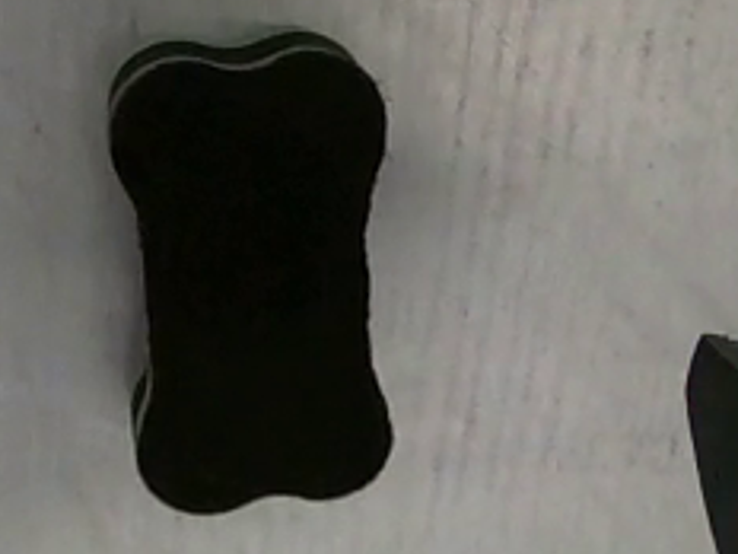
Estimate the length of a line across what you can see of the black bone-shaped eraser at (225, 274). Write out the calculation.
Real span ~ 3.3 cm
Endpoints: (146, 281), (368, 262)
Span in the image = sqrt((368 - 146)**2 + (281 - 262)**2) = 223 px
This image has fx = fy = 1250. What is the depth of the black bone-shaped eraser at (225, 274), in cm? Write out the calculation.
Distance = focal length * real span / span in the image = 1250 * 3.3 / 223 = 18.5 cm
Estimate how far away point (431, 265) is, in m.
0.207
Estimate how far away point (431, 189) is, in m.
0.204
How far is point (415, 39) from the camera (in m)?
0.197
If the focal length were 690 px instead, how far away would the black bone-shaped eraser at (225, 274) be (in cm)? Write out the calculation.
Distance = focal length * real span / span in the image = 690 * 3.3 / 223 = 10.2 cm
